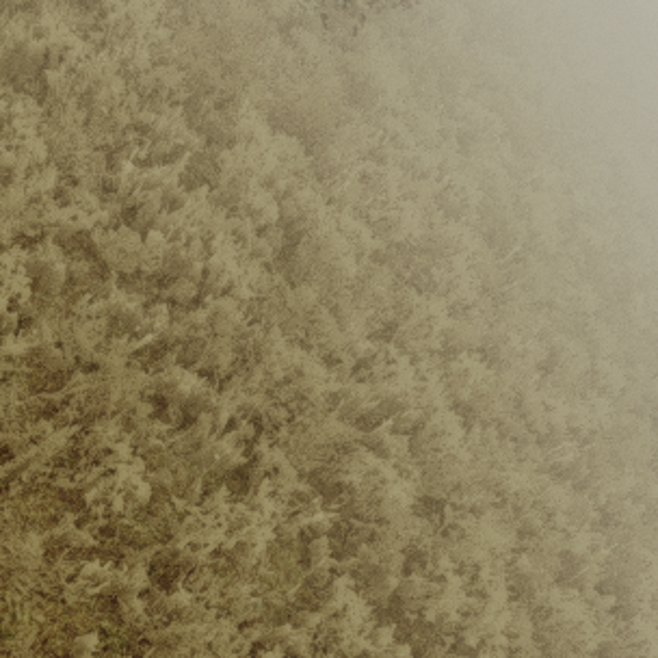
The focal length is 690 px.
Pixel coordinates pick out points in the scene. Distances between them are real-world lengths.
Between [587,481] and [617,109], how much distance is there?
1227 centimetres

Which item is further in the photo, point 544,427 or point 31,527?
point 544,427

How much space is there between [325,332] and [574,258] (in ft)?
20.4

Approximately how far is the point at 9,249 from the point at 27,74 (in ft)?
6.10

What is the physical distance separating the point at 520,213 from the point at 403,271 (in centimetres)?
337

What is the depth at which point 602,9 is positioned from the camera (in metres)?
21.6

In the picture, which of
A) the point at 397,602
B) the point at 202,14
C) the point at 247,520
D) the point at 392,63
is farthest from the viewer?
the point at 392,63

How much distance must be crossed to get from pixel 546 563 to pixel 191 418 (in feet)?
11.7

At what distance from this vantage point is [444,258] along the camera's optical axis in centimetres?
772

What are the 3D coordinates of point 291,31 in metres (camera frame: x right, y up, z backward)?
(-0.39, 3.31, -8.12)

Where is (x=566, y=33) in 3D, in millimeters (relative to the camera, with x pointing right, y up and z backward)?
(5902, 7217, -17318)

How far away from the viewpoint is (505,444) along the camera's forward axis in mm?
7034

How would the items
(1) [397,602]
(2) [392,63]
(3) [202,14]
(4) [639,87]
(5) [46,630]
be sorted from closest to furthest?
(5) [46,630] < (1) [397,602] < (3) [202,14] < (2) [392,63] < (4) [639,87]

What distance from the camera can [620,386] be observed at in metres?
8.86

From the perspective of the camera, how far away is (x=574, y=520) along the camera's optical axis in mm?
6947

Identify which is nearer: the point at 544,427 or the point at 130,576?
the point at 130,576

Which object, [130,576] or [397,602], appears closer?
[130,576]

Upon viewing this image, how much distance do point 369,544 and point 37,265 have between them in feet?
9.98

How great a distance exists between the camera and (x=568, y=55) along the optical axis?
16.4 metres

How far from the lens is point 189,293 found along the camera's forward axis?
17.9 feet

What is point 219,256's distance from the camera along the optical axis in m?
5.36

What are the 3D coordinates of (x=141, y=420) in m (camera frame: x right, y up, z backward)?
(-1.16, -0.60, -4.41)

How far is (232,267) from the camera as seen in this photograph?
212 inches
